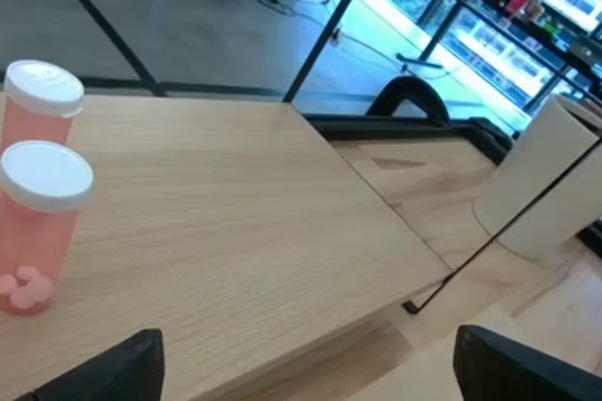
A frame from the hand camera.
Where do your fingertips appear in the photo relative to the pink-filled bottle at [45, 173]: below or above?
Below
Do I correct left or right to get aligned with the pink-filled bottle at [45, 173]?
Left
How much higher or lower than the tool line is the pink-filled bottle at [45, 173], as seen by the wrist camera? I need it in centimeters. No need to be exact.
Up by 3 centimetres
